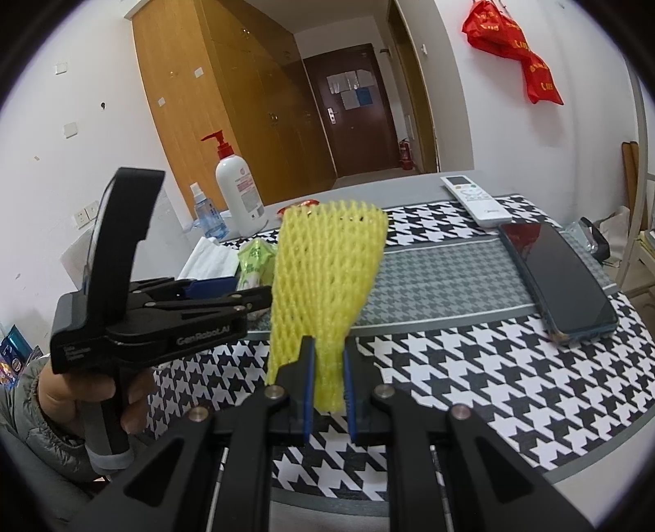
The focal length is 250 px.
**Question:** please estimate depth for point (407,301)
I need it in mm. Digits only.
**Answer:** 199

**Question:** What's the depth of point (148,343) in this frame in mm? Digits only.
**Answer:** 93

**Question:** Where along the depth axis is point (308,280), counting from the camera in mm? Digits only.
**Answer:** 129

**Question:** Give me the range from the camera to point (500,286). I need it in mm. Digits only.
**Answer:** 178

